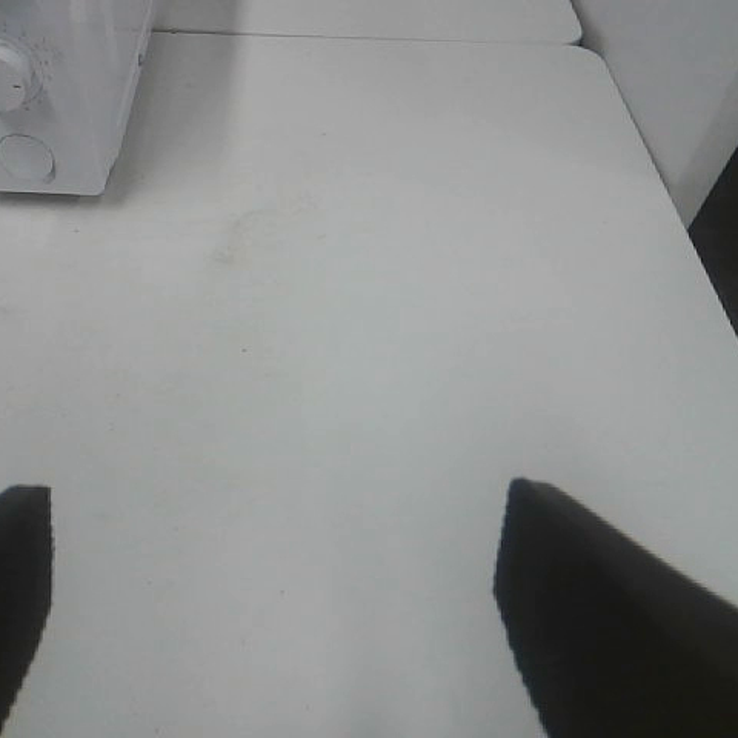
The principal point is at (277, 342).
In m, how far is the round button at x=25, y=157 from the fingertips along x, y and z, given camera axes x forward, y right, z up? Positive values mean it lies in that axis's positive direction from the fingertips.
[0.367, -0.159, 0.146]
